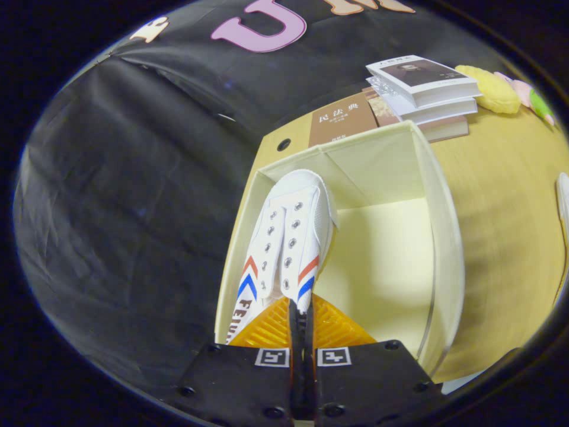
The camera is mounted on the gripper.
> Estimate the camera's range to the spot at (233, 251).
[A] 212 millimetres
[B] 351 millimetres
A
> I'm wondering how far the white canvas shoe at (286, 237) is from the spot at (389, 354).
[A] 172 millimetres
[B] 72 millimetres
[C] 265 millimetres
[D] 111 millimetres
D
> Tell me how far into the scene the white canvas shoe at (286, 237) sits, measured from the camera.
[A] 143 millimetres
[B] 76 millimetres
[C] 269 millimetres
A
